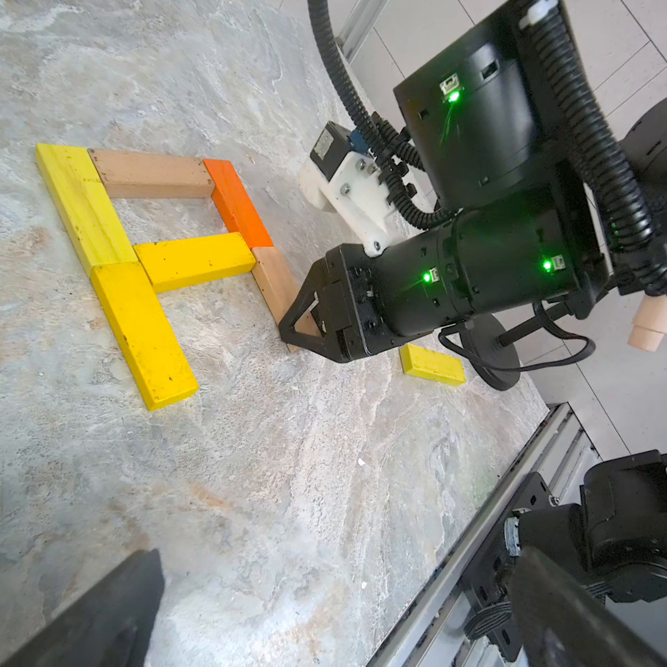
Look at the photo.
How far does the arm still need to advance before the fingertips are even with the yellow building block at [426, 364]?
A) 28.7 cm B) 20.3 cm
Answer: A
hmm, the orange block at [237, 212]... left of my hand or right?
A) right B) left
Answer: B
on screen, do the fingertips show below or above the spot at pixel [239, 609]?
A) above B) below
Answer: A
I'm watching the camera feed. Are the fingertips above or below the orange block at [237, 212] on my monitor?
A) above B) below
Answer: B
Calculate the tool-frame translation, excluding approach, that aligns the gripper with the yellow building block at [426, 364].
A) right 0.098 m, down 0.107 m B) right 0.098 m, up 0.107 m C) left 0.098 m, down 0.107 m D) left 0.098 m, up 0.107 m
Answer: A
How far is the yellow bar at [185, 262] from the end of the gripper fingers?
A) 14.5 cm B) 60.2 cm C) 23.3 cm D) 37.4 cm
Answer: C
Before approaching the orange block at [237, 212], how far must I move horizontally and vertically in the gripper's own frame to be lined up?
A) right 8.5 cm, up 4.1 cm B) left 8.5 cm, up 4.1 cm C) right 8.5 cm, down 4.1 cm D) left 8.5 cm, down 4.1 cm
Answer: B
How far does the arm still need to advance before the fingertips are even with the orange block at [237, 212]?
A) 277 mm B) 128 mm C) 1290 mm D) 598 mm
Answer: A
